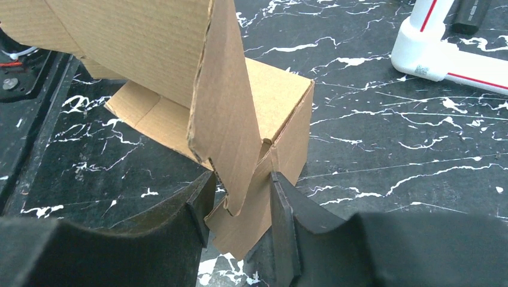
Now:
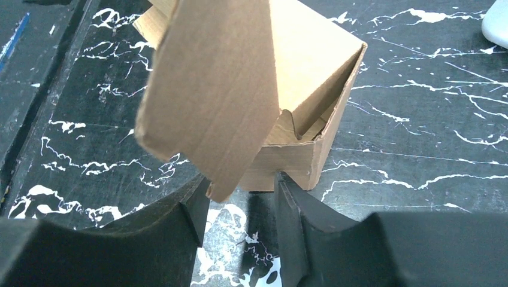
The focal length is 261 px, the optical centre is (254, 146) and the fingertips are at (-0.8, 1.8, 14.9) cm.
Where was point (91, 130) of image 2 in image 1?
[70, 210]
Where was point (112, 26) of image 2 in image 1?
[82, 109]
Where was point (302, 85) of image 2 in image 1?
[272, 121]
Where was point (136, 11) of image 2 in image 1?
[105, 94]
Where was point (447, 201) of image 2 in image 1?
[412, 200]
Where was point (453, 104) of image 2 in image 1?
[391, 122]
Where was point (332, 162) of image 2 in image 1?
[309, 189]
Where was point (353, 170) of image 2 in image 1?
[329, 192]
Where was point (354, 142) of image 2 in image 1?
[323, 168]
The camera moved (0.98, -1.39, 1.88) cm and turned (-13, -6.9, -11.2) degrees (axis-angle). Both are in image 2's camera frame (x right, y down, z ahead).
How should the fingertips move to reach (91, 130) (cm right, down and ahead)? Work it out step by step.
In image 1: (70, 210)
Lens distortion: small
Without the rotation = (70, 210) rotated by (13, 6.9, 11.2) degrees = (113, 117)
Parallax in x = 113 − 91 = 22 px
Pixels from centre = 113 − 254 = -141 px
Depth = (focal length × move right − pixels from centre × move ahead) ÷ parallax = (261 × 0.98 − (-141) × 1.88) ÷ 22 = (255.78 − (-265.08)) ÷ 22 = 520.86 ÷ 22 = 23.7 cm
Right of the camera = (x − centre x) × depth ÷ focal length = (91 − 254) × 23.7 ÷ 261 = -14.8 cm
Down from the camera = (y − centre y) × depth ÷ focal length = (130 − 146) × 23.7 ÷ 261 = -1.5 cm
From the fingertips = (right, down, depth) − fingertips = (-14.8, -1.5, 23.7) − (-0.8, 1.8, 14.9) = (-14.0, -3.3, 8.8) cm
Between the fingers? no
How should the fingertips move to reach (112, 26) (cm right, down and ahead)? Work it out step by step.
In image 1: (82, 109)
Lens distortion: small
Without the rotation = (82, 109) rotated by (13, 6.9, 11.2) degrees = (129, 20)
Parallax in x = 129 − 112 = 17 px
Pixels from centre = 129 − 254 = -125 px
Depth = (focal length × move right − pixels from centre × move ahead) ÷ parallax = (261 × 0.98 − (-125) × 1.88) ÷ 17 = (255.78 − (-235)) ÷ 17 = 490.78 ÷ 17 = 28.9 cm
Right of the camera ≈ -16.0 cm
Down from the camera ≈ -13.5 cm
From the fingertips = (right, down, depth) − fingertips = (-16.0, -13.5, 28.9) − (-0.8, 1.8, 14.9) = (-15.2, -15.3, 14.0) cm
Between the fingers? no
